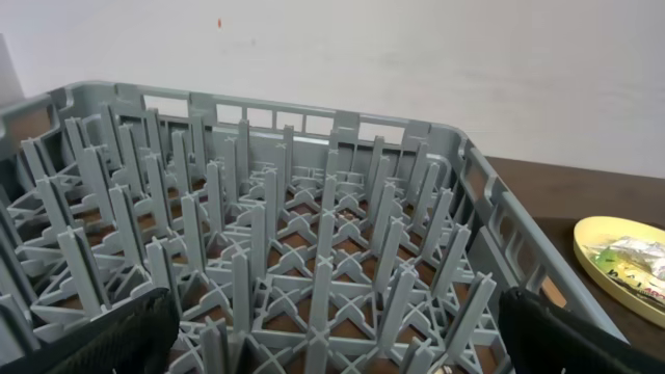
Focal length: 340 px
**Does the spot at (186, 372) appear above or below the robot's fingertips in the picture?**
below

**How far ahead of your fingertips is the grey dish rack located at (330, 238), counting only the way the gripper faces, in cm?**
14.8 cm

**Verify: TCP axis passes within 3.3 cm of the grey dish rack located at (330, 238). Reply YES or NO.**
NO

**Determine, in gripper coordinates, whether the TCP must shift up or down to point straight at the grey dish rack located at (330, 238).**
down

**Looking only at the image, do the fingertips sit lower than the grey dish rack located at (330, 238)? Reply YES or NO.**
YES

